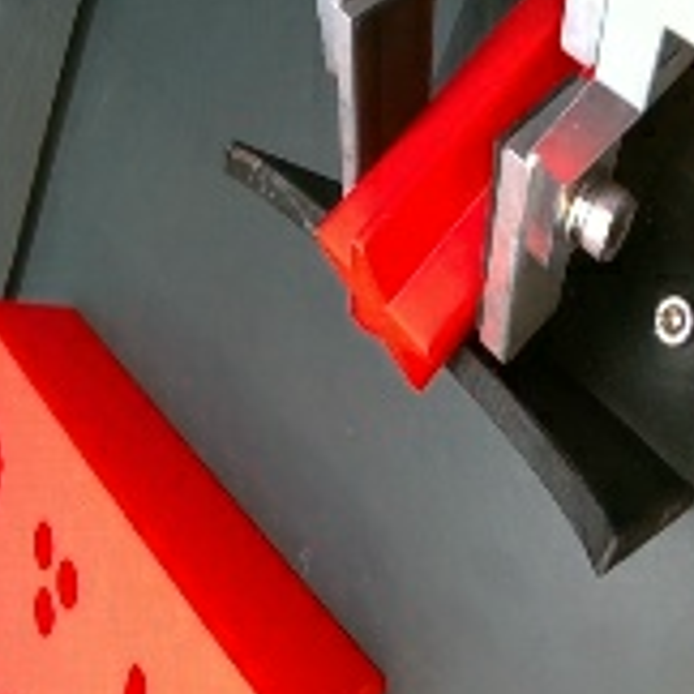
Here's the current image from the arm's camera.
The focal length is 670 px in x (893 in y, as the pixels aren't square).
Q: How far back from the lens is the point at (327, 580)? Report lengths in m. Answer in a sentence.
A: In camera coordinates, the point at (327, 580) has a depth of 0.25m.
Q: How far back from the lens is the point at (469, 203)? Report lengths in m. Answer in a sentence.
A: In camera coordinates, the point at (469, 203) has a depth of 0.14m.
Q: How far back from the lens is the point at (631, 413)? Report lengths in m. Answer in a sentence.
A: In camera coordinates, the point at (631, 413) has a depth of 0.17m.
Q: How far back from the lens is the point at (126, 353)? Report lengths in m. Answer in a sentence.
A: In camera coordinates, the point at (126, 353) has a depth of 0.33m.
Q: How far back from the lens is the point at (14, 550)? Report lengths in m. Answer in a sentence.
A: In camera coordinates, the point at (14, 550) has a depth of 0.29m.
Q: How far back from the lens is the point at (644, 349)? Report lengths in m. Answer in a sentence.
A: In camera coordinates, the point at (644, 349) has a depth of 0.17m.
